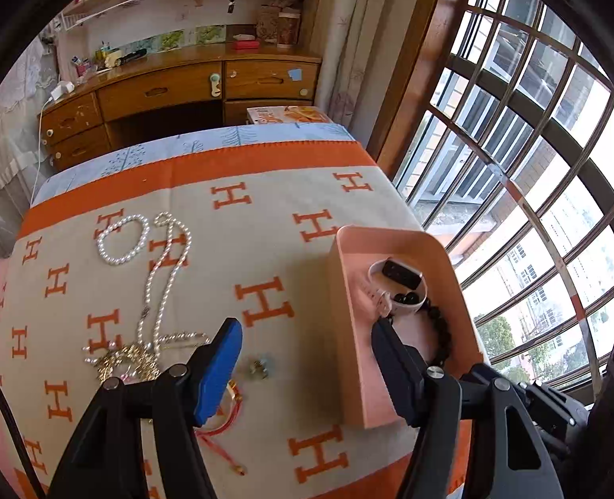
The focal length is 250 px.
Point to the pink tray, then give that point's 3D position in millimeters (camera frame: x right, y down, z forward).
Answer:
(345, 310), at (31, 48, 190)

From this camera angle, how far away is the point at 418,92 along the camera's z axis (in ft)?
1.89

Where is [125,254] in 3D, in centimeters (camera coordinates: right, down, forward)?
(-20.5, 0.3, 22.2)

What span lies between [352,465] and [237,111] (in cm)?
99.0

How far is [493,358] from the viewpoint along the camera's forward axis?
45.8 cm

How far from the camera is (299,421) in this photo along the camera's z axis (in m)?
0.16

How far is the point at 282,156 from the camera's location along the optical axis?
14.09 inches

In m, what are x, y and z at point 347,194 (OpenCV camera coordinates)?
(0.055, -0.076, 0.328)

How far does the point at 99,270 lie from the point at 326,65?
886mm

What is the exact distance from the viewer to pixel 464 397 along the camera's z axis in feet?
0.20

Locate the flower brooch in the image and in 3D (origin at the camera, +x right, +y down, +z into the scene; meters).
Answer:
[259,368], at (-0.040, 0.099, 0.185)

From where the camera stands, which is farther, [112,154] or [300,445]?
[112,154]

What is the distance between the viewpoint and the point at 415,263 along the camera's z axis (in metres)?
0.27

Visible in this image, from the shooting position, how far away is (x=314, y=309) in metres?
0.23

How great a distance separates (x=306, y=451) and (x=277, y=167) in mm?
343

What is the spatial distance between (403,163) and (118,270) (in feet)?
2.85

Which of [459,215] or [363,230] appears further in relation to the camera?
[459,215]

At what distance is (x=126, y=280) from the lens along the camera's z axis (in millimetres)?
206

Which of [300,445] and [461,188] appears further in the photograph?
[461,188]
